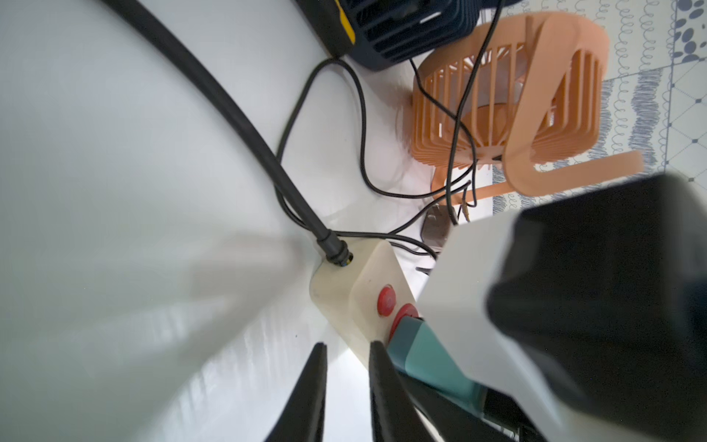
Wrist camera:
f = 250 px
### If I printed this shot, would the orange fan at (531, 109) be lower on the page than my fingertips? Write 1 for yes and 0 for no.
0

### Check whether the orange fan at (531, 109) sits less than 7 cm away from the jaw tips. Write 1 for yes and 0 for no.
0

